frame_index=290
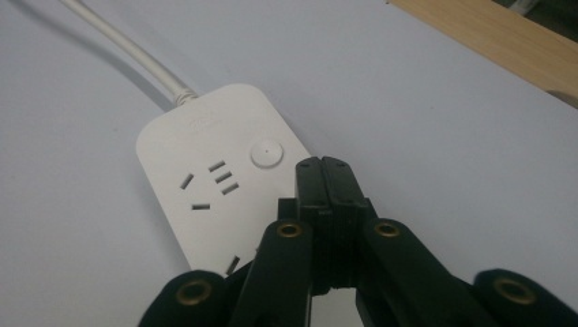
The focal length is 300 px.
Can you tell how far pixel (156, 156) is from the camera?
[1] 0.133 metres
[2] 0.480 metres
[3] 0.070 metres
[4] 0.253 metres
1
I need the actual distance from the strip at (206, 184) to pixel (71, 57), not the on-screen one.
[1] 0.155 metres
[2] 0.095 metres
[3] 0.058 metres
1
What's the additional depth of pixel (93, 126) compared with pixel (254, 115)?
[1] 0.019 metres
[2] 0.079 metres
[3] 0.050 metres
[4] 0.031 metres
4
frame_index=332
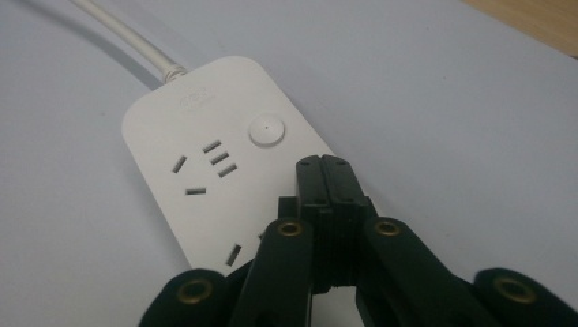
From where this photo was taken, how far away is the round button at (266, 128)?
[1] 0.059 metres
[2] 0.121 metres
2
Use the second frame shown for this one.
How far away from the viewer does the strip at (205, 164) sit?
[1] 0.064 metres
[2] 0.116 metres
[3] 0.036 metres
2
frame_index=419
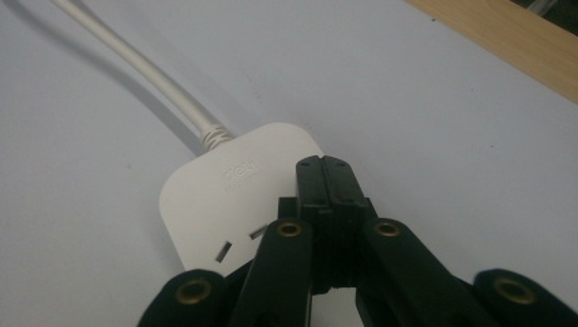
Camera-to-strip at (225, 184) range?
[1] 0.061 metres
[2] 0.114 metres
2
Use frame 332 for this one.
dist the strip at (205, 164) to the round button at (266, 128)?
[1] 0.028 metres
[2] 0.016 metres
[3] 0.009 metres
1
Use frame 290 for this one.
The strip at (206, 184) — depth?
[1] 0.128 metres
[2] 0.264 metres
1
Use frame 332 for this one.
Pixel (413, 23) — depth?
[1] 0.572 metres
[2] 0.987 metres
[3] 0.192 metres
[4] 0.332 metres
3
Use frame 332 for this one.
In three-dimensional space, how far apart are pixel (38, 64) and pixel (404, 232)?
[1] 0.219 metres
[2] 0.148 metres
1
